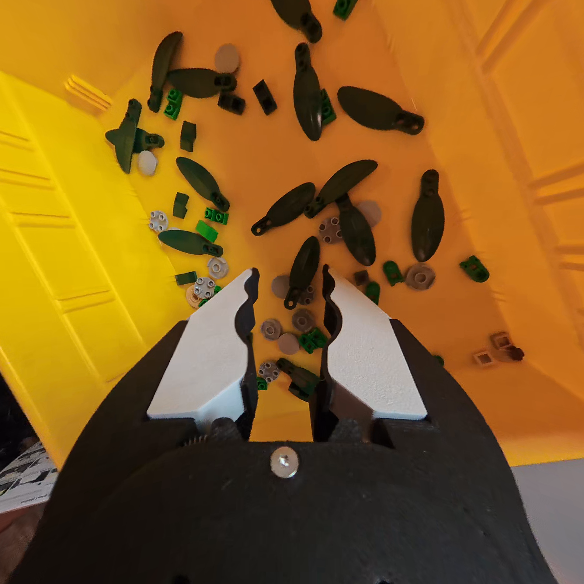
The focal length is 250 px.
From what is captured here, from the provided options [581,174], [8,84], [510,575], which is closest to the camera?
[510,575]

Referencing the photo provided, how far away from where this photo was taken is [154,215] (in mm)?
179

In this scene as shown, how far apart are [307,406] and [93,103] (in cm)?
25.7

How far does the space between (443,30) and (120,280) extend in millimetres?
192

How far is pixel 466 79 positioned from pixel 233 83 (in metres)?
0.120

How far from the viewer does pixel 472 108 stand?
0.299 feet

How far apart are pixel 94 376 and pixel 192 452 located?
0.342 ft

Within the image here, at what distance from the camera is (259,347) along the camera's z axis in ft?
0.592

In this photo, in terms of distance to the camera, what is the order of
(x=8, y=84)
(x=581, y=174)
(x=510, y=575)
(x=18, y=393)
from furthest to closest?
(x=8, y=84) → (x=18, y=393) → (x=581, y=174) → (x=510, y=575)

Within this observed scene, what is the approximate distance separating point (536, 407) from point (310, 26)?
21.3 centimetres

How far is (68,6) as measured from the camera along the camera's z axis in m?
0.123

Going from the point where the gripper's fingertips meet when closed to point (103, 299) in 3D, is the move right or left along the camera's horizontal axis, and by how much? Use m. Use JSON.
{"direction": "left", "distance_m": 0.105}

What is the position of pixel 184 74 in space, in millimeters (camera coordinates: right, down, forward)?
(-66, -134, 151)

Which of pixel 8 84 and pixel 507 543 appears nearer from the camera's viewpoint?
pixel 507 543

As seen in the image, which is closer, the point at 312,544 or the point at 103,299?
the point at 312,544

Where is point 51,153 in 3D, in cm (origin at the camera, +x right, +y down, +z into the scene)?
(-14.0, -8.1, 14.3)

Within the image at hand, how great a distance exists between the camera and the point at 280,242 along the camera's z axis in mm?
160

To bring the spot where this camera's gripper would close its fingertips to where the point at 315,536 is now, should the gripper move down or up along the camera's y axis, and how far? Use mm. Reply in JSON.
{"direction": "down", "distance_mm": 55}

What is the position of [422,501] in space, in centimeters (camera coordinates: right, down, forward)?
(2.4, 3.8, 4.5)

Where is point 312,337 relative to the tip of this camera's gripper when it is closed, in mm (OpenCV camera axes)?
(14, 45, 11)

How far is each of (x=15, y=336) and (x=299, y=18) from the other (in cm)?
20.5

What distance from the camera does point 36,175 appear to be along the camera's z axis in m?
0.132

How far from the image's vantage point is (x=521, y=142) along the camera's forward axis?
78 mm

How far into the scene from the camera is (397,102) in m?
0.128

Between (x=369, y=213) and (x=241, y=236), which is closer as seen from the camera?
(x=369, y=213)

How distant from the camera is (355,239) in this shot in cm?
14.1

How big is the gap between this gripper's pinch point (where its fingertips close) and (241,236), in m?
0.043
